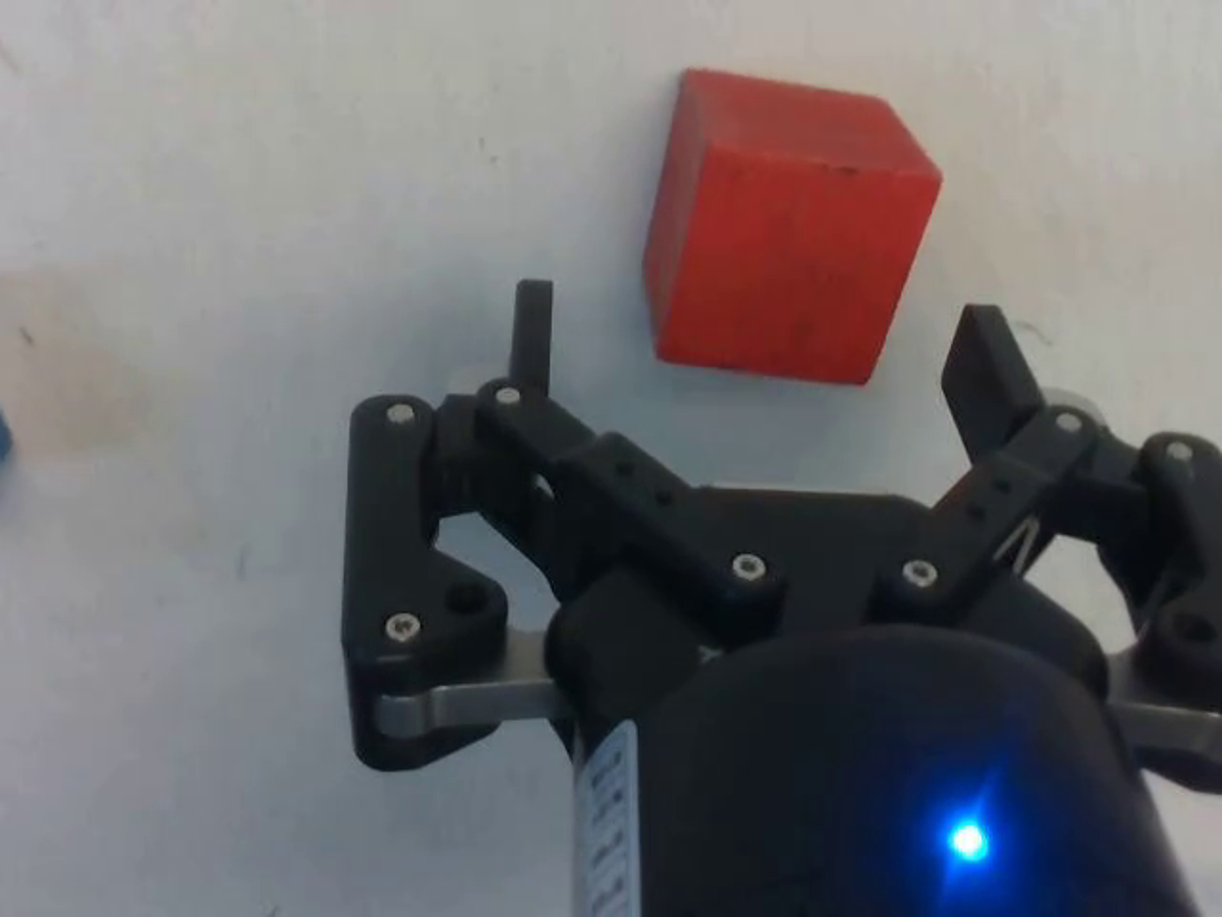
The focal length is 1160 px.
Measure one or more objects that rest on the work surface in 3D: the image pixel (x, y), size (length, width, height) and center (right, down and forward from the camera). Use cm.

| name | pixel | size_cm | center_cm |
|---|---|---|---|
| red cube | [789, 224] | [5.0, 4.9, 5.4] | [3.5, -5.4, 26.1] |

